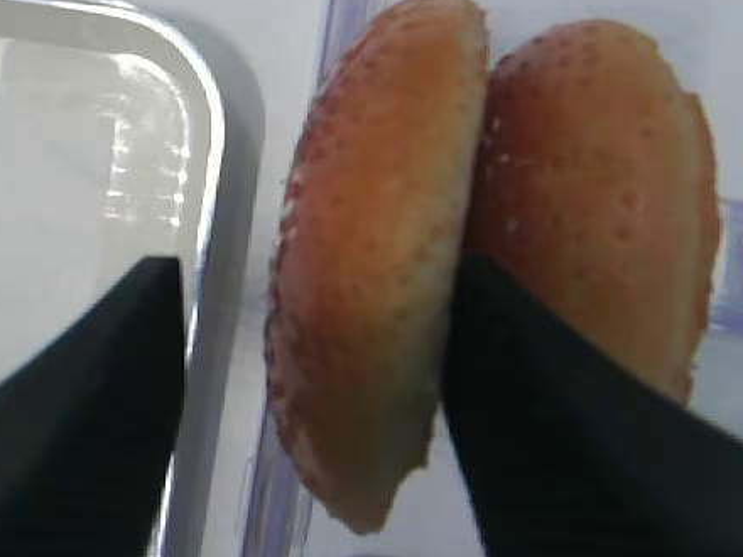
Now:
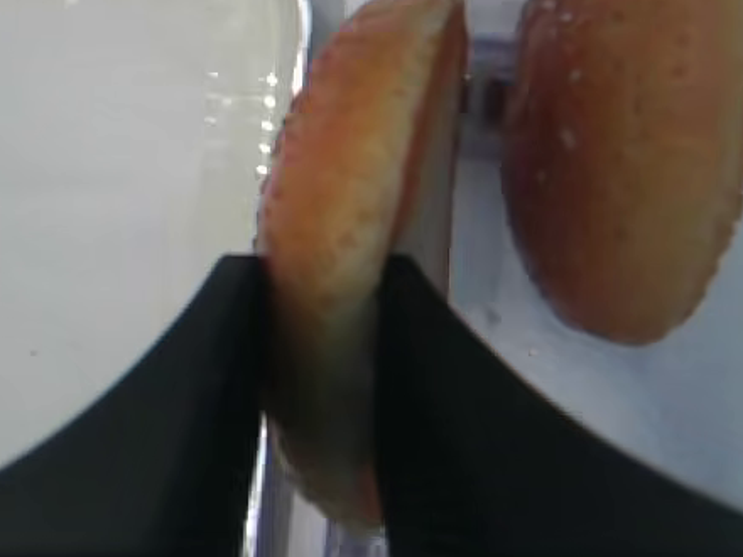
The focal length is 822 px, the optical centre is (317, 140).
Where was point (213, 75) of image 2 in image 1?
[121, 184]
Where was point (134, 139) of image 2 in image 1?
[28, 252]
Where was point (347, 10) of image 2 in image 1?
[266, 113]
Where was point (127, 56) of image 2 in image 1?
[25, 160]
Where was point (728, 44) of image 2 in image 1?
[678, 206]
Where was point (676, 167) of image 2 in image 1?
[623, 344]
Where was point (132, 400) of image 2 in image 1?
on the gripper
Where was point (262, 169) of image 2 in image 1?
hidden
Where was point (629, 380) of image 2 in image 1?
hidden
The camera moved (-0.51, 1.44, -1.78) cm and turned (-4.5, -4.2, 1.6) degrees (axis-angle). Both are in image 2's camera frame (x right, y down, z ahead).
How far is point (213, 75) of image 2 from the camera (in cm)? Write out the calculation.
In image 1: (121, 184)
Lens distortion: small
With the camera's turn undone = (121, 184) rotated by (4.5, 4.2, -1.6) degrees = (184, 124)
Disparity in y = 124 − 75 = 49 px
Pixels from centre = 124 − 140 = -16 px
Depth = (focal length × move down − pixels from centre × move ahead) / disparity = (822 × 1.44 − (-16) × (-1.78)) / 49 = (1183.68 − 28.48) / 49 = 1155.2 / 49 = 23.6 cm
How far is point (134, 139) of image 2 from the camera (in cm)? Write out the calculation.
In image 1: (28, 252)
Lens distortion: small
With the camera's turn undone = (28, 252) rotated by (4.5, 4.2, -1.6) degrees = (98, 192)
Disparity in y = 192 − 139 = 53 px
Pixels from centre = 192 − 140 = 52 px
Depth = (focal length × move down − pixels from centre × move ahead) / disparity = (822 × 1.44 − 52 × (-1.78)) / 53 = (1183.68 − (-92.56)) / 53 = 1276.24 / 53 = 24.1 cm
